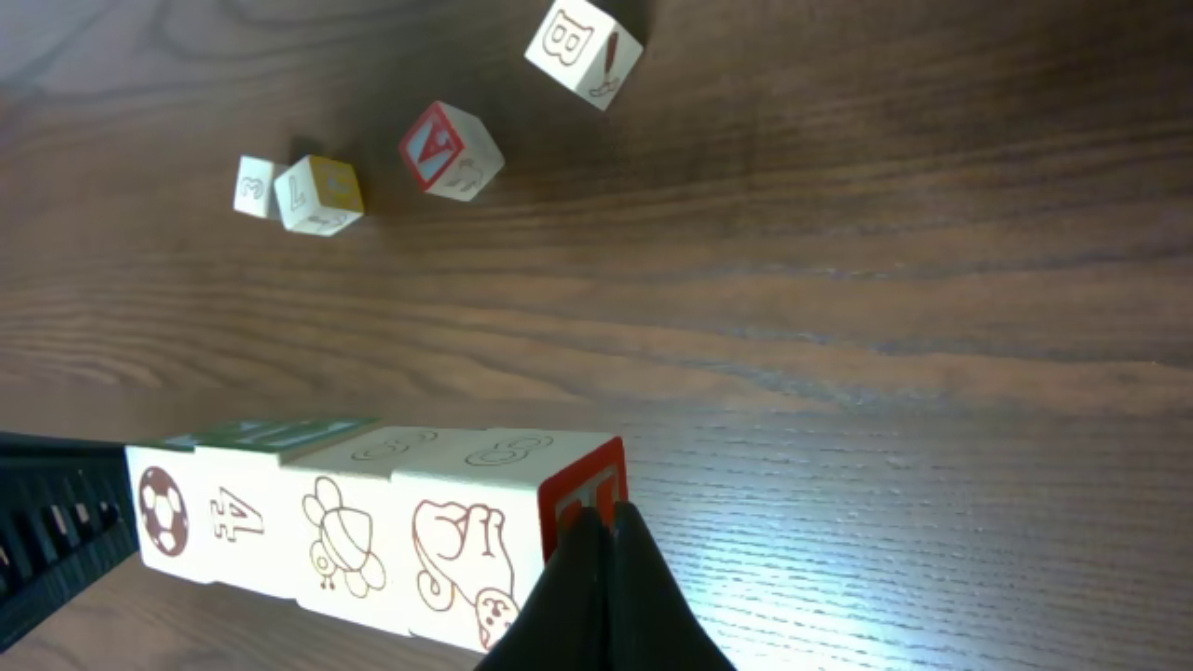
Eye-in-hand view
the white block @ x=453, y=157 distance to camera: 263 millimetres
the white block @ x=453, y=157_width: 40 millimetres
